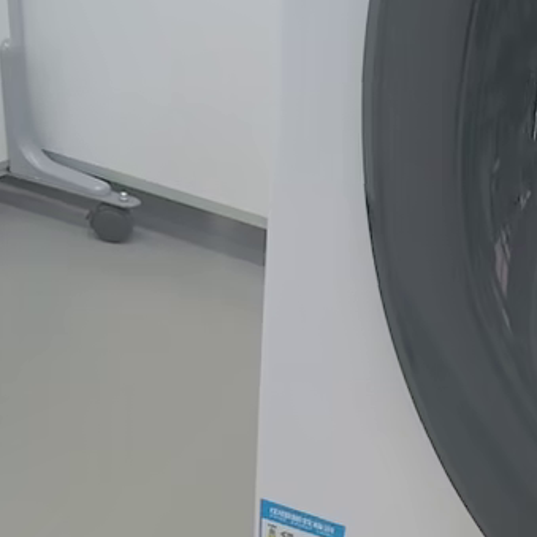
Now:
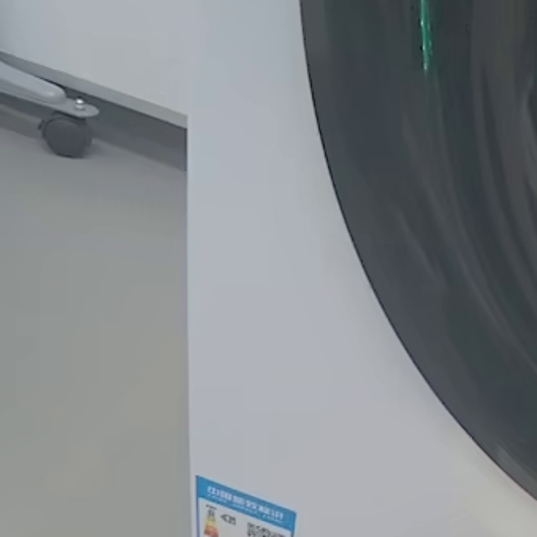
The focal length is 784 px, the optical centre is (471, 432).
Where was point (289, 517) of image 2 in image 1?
[338, 531]
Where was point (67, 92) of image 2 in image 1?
[112, 186]
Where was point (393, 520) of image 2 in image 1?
[426, 528]
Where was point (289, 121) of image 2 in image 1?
[342, 208]
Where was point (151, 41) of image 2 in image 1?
[188, 139]
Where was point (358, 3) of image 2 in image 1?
[398, 126]
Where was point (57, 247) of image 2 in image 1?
[109, 320]
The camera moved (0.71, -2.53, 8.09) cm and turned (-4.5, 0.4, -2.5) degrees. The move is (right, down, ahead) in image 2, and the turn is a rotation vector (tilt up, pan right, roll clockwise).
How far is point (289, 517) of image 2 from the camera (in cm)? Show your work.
Match in image 1: (338, 531)
Lens distortion: small
With the camera's turn undone = (338, 531) rotated by (4.5, -0.4, 2.5) degrees = (330, 463)
Parallax in y = 463 - 517 = -54 px
Pixels from centre = 463 - 432 = 31 px
Depth = (focal length * move down - pixels from centre * move ahead) / parallax = (784 * (-2.53) - 31 * 8.09) / (-54) = (-1983.52 - 250.79) / (-54) = -2234.31 / (-54) = 41.4 cm
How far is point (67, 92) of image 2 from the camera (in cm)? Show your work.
Match in image 1: (112, 186)
Lens distortion: too large to triangulate
Depth by eye ≈ 82.2 cm
